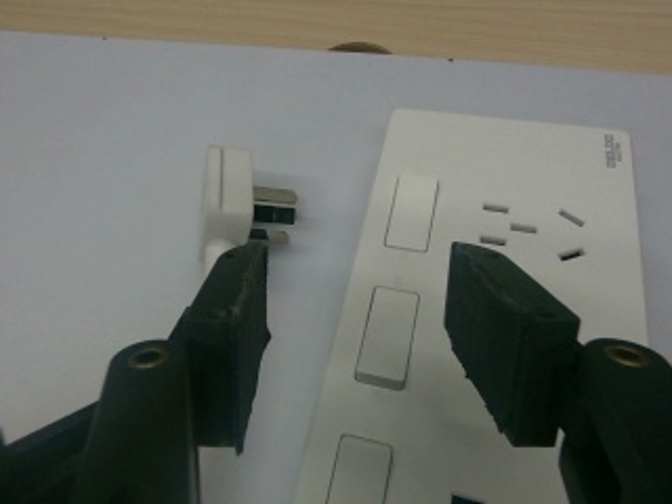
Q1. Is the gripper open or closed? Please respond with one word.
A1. Open

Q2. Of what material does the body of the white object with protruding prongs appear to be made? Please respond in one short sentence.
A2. Its body appears to be made of plastic.

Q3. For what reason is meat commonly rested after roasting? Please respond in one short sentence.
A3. Resting helps the meat retain its juices when it is carved.

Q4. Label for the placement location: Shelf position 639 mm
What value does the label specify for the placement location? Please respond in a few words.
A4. 639 mm

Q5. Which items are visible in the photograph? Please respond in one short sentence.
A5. A white plug, a white panel with sockets and switches, and two dark gripper fingers are visible on and above a pale surface.

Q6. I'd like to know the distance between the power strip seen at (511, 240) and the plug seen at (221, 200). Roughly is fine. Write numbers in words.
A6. Nine centimetres.

